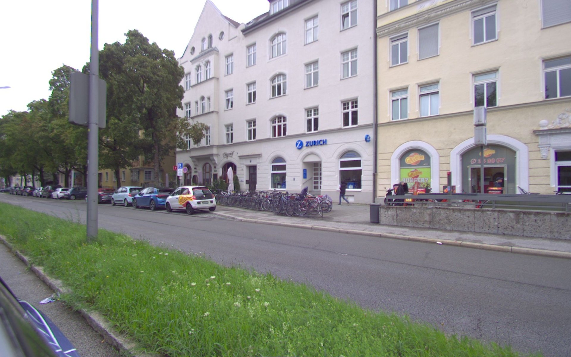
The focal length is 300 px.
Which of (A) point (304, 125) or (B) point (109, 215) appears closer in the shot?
(B) point (109, 215)

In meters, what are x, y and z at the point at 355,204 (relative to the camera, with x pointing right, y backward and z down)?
(5.15, -20.60, 1.79)

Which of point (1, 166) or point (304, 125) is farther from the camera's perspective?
point (1, 166)

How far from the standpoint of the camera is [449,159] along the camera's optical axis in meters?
16.9

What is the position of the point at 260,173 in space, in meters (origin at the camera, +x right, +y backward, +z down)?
(-1.86, -26.94, -0.31)

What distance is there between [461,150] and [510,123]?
2.46 metres

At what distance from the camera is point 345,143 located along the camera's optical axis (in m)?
21.3

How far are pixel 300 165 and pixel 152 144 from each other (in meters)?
12.9

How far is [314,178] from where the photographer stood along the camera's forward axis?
981 inches

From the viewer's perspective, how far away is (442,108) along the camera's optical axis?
56.5 ft

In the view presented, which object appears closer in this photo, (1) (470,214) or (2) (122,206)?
(1) (470,214)

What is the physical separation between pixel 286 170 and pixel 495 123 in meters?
14.5

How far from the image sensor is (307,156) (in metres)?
23.7

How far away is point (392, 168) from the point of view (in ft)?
62.4

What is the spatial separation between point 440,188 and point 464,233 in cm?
906

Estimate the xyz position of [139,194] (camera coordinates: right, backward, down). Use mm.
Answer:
(-9915, -20822, 1144)

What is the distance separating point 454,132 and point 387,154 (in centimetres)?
393

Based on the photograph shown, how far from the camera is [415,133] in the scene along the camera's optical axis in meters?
18.2

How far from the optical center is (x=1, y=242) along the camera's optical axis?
765cm

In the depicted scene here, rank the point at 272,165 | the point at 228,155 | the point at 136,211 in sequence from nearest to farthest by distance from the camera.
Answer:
the point at 136,211, the point at 272,165, the point at 228,155

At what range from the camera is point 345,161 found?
24312mm

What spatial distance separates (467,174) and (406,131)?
413 cm

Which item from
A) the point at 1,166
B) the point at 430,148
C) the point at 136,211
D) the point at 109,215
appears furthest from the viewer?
the point at 1,166
